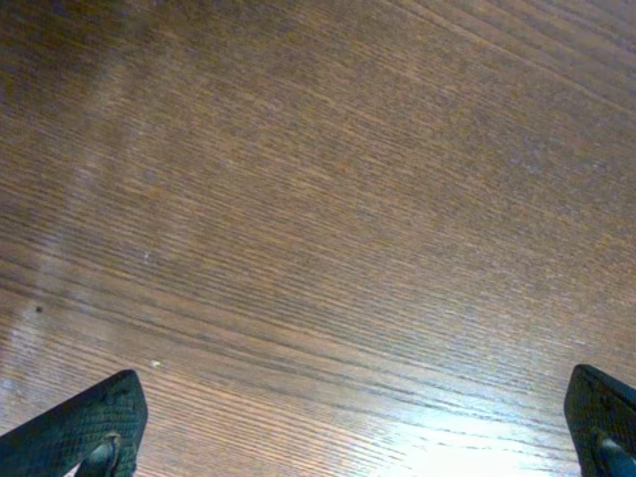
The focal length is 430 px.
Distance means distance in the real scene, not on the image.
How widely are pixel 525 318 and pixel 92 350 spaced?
0.190 metres

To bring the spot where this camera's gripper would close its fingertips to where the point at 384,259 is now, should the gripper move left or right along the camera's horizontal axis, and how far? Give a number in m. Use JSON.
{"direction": "right", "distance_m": 0.021}

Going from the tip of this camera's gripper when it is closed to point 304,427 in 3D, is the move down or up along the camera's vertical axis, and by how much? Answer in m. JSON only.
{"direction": "down", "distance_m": 0.051}

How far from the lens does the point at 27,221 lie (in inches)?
7.34

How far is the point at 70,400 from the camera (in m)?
0.081

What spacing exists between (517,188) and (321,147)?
0.087 meters

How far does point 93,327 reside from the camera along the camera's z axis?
7.51 inches

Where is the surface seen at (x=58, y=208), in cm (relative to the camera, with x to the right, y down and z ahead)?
(-10.5, -1.2, 18.5)

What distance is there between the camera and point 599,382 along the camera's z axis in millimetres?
79

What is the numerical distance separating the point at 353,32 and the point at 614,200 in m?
0.136

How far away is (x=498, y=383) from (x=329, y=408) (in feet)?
0.258

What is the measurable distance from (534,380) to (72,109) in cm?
23.1

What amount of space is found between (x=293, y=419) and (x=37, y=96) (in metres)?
0.170

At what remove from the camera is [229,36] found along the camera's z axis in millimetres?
176

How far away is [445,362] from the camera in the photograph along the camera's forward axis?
7.46 inches

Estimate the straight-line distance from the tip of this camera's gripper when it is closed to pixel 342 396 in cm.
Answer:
10.4

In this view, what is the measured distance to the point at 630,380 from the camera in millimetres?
189

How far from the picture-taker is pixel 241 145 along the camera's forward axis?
181mm

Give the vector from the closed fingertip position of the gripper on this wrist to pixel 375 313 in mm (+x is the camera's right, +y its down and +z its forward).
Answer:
(17, -1, 93)

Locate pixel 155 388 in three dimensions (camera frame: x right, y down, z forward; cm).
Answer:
(-7.0, 6.5, 19.3)

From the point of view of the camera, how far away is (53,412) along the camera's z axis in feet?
0.252

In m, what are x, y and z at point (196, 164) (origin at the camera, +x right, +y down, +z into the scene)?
(-0.049, -0.030, 0.182)
